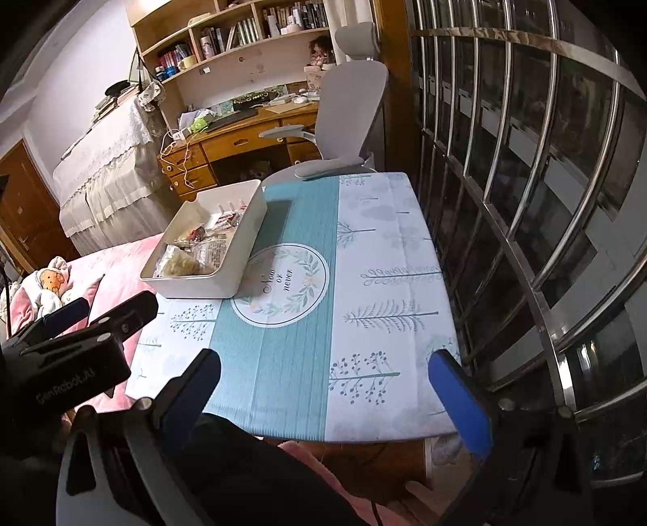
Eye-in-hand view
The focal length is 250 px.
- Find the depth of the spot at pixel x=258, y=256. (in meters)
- 0.536 m.
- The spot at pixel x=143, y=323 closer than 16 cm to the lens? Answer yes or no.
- Yes.
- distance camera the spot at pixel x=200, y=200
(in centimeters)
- 64.2 cm.
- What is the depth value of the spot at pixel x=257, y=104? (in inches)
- 50.2 in.
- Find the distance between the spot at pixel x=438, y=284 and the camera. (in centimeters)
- 42.3 cm.
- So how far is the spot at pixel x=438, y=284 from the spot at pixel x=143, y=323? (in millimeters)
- 442 mm.
